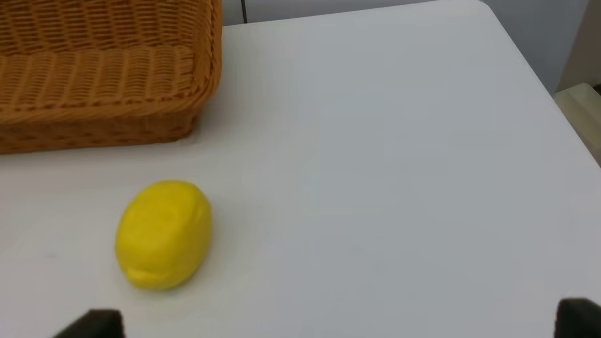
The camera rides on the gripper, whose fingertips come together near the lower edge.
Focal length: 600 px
The z-distance from the camera to the lemon at column 162, row 234 is 40.3 centimetres.
I need to move sideways to line up with the lemon at column 162, row 234, and the move is 10.7 centimetres left.
